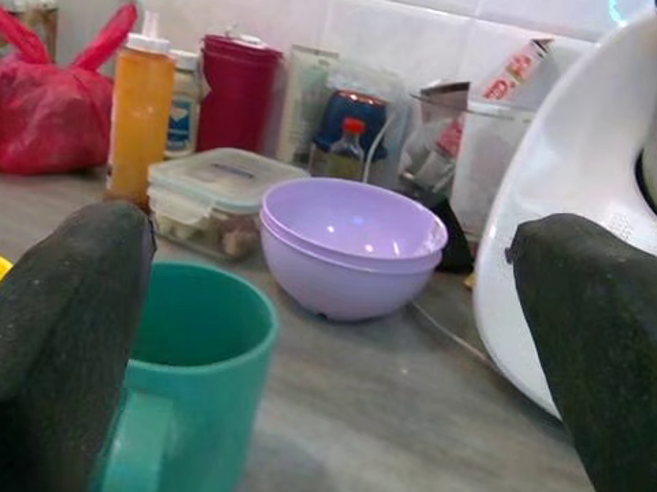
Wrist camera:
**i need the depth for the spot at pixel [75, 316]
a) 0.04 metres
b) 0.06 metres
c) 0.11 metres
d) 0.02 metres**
b)

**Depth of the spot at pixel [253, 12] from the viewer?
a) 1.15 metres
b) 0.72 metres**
b)

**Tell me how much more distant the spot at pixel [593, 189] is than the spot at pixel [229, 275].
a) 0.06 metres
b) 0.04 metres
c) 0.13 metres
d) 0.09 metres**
c)

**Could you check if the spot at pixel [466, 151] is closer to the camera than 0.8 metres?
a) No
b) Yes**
b)

